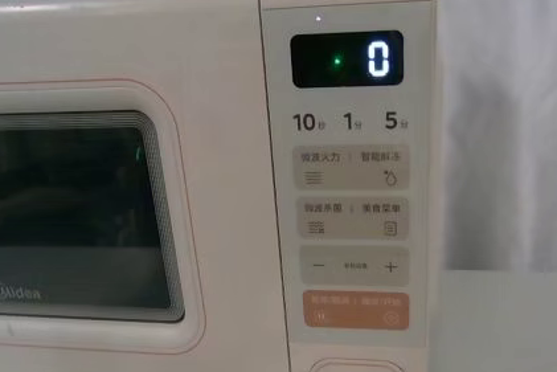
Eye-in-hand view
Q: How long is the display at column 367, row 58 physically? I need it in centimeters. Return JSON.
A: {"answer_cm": 5.2}
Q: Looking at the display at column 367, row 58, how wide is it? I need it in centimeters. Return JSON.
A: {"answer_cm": 2.3}
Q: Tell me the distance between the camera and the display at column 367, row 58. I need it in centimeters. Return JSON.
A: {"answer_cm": 24.1}
